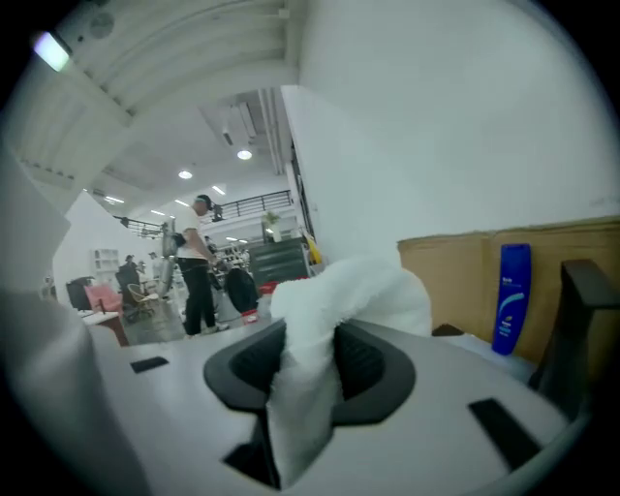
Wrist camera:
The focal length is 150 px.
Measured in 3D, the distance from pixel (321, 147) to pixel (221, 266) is 1.45 m.
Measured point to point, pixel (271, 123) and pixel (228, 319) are 5.23 m apart.
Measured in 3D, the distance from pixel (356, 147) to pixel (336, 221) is 0.61 m.
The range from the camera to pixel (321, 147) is 1.04 m.
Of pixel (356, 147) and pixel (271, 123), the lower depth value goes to pixel (356, 147).
